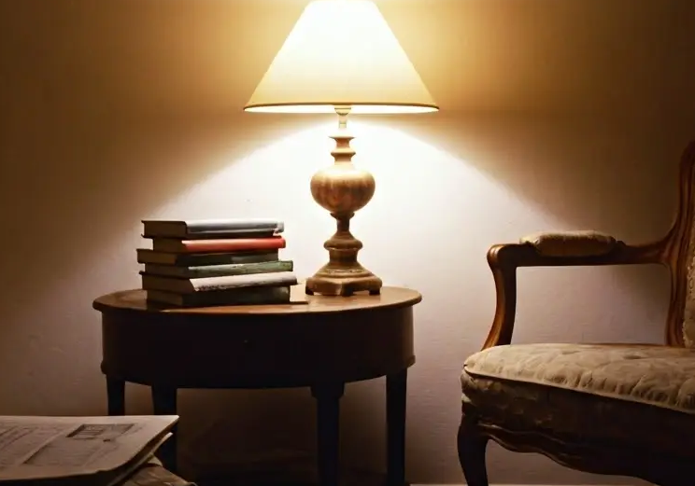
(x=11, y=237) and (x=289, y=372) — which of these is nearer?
(x=289, y=372)

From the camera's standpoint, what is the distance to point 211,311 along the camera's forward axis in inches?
79.4

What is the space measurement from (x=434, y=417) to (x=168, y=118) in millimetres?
913

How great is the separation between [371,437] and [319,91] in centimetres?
87

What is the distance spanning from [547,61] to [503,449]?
0.88m

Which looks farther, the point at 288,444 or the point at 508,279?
the point at 288,444

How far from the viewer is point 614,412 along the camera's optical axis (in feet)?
6.05

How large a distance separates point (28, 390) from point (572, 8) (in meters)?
1.52

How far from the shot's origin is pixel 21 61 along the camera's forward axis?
2608 mm

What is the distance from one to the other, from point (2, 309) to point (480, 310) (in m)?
1.11

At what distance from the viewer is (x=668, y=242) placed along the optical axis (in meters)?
2.38

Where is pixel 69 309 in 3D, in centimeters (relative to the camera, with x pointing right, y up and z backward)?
(-65, -15, -265)

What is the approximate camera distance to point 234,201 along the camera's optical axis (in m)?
2.59

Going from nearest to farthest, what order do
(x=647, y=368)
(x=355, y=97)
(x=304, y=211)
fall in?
(x=647, y=368) → (x=355, y=97) → (x=304, y=211)

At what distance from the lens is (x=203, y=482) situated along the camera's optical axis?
8.00ft

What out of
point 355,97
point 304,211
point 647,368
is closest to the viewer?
point 647,368

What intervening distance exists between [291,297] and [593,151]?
77 cm

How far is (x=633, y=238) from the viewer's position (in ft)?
8.32

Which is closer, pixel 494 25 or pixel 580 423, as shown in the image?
pixel 580 423

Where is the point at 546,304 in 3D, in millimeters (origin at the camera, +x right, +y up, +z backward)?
(448, -139, -2573)

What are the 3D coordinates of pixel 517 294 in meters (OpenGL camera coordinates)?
(0.38, -0.11, -2.54)

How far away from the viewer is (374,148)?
2.57 metres

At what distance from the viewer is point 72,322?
265 cm
